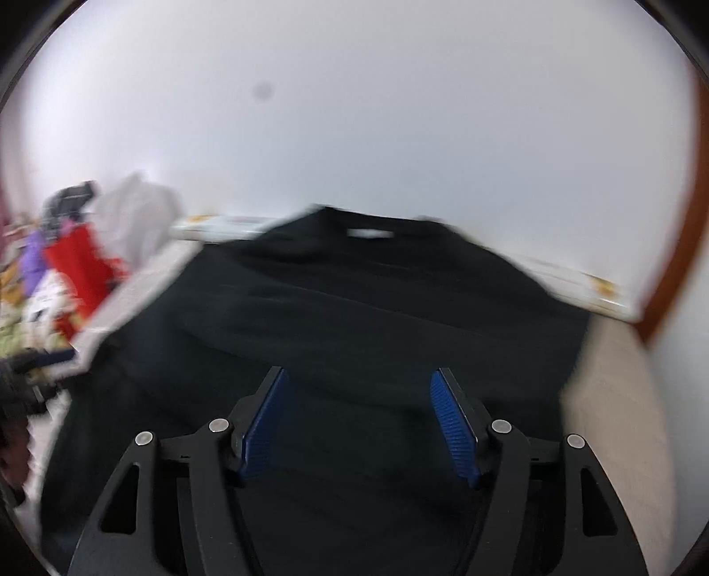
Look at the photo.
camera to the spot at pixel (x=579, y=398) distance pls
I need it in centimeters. Roughly 21.5 cm.
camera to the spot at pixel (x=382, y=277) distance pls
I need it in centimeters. Roughly 32.2 cm.
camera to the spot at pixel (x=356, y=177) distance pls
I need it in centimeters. Roughly 36.7 cm.
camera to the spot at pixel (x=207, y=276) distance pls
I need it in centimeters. Roughly 30.9 cm.
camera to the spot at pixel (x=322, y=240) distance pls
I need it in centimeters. Roughly 35.3 cm.
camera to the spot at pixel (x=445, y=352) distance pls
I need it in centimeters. Roughly 24.5 cm.
